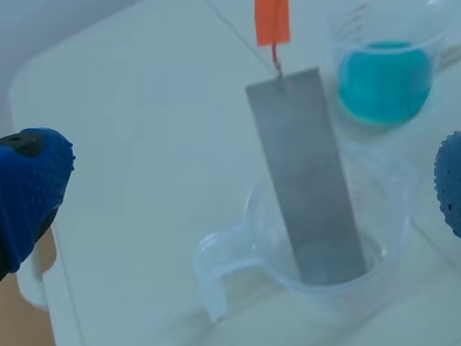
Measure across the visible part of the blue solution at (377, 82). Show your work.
Actual span ≈ 7.3 cm
Opposite edges: (339, 82), (431, 82)
Span in pixels = 431 - 339 = 92 px
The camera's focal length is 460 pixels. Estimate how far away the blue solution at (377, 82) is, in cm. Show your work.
Depth = focal length * actual span / span in pixels = 460 * 7.3 / 92 = 36.5 cm
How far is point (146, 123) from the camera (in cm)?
48.2
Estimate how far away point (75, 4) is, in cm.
75.3
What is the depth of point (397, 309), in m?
0.306
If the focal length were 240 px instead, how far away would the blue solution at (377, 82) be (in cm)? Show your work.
Depth = focal length * actual span / span in pixels = 240 * 7.3 / 92 = 19.0 cm
